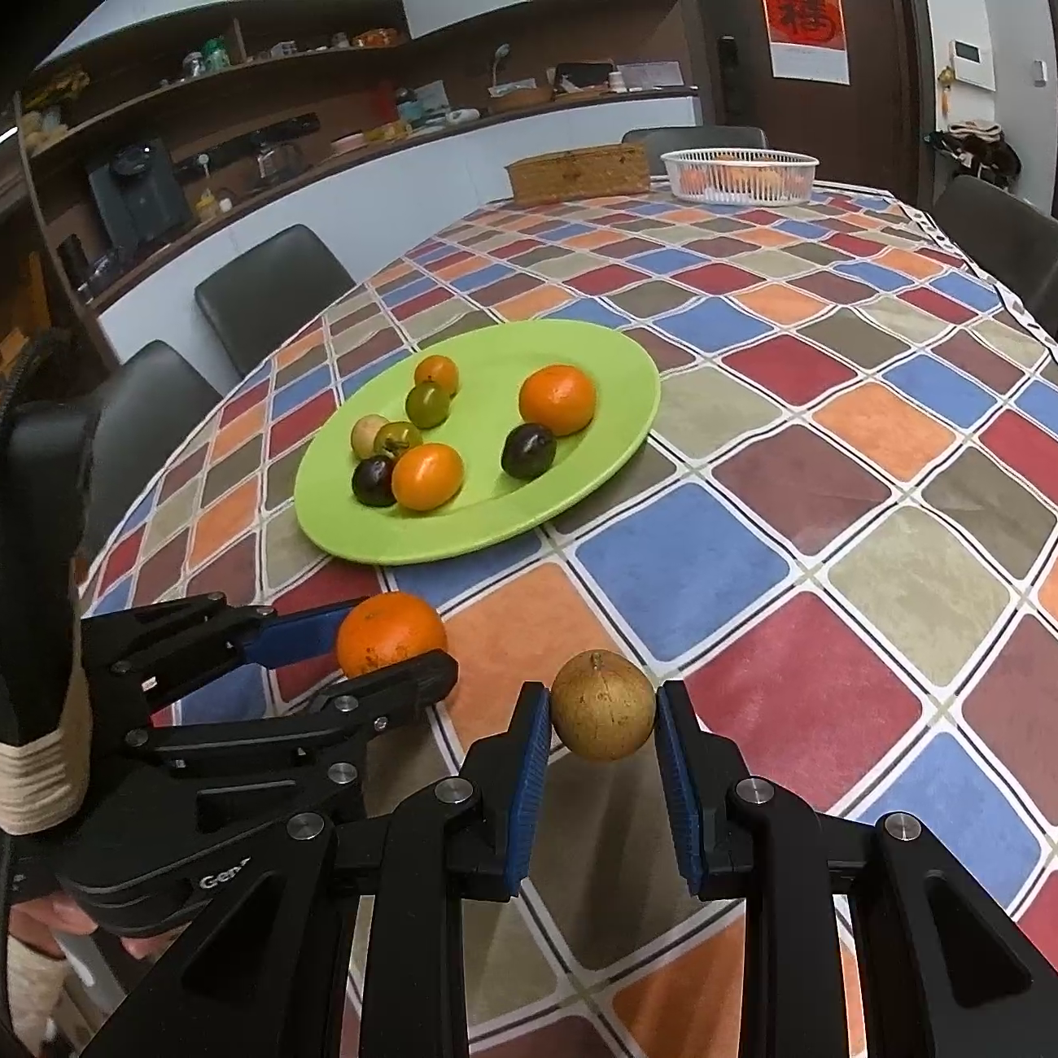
> Let me know the depth of the small brown round fruit at pixel (601, 699).
a) 18.0 cm
b) 10.9 cm
b
> Edge to edge, how wide is the small brown round fruit at pixel (601, 699)?
a) 1.4 cm
b) 2.4 cm
c) 4.0 cm
b
> Which of the orange at pixel (393, 626) or the white basket is the shorter distance from the camera?
a) the white basket
b) the orange
b
